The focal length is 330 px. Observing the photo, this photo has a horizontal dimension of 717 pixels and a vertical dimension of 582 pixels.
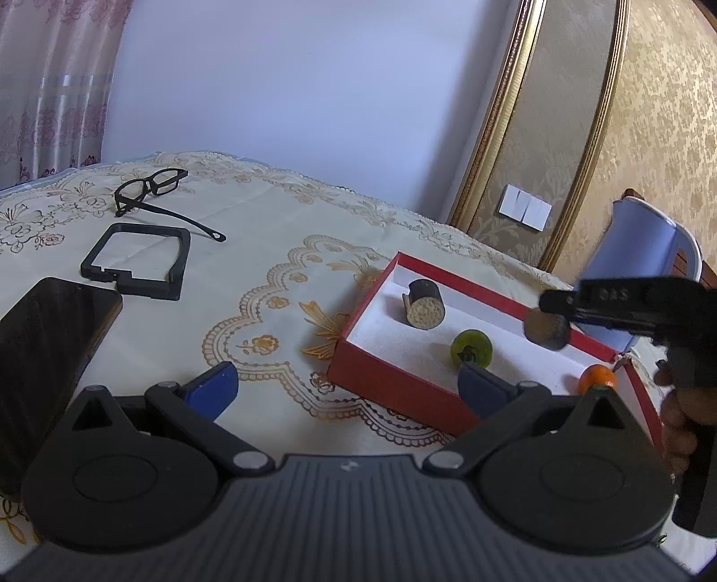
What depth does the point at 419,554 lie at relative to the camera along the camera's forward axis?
0.037 metres

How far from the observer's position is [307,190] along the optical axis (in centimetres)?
59.9

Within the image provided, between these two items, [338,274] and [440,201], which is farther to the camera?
[440,201]

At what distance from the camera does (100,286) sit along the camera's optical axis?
0.662 feet

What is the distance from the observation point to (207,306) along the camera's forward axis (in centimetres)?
23.1

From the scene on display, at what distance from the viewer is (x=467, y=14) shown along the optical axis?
0.708 meters

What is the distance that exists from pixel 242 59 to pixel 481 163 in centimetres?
75.8

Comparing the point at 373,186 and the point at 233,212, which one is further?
the point at 373,186

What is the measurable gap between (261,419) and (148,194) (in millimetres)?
364

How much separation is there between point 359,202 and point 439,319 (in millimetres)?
404

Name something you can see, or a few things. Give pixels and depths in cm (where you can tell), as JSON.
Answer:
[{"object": "orange fruit", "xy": [597, 378]}, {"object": "green fruit", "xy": [471, 348], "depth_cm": 23.5}, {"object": "dark phone", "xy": [49, 358]}, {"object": "red box", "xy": [395, 384], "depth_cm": 18.6}]

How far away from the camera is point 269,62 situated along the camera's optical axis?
0.800 metres

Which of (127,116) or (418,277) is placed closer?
(418,277)

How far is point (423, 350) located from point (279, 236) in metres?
0.214

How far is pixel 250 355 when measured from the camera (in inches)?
7.88

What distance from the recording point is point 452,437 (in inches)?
7.38

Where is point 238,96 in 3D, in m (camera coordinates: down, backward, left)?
(-0.555, -0.843, 0.329)

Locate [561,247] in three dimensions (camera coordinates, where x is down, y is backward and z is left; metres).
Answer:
(-0.116, -0.912, -0.681)
